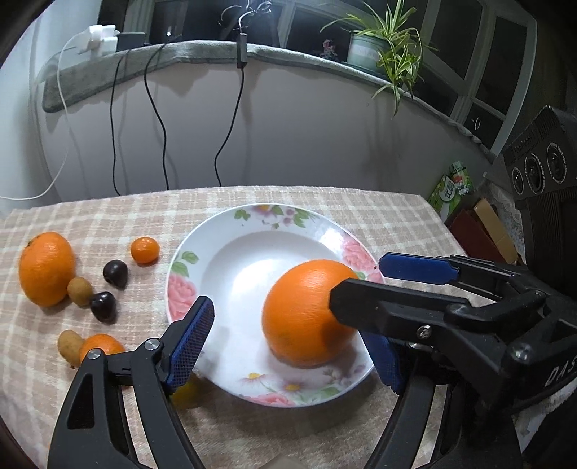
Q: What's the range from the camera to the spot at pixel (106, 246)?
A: 7 inches
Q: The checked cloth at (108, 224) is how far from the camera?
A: 8 inches
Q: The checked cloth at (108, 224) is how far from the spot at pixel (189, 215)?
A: 4 inches
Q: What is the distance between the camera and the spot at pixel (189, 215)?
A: 9 inches
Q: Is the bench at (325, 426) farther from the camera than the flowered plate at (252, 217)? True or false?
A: false
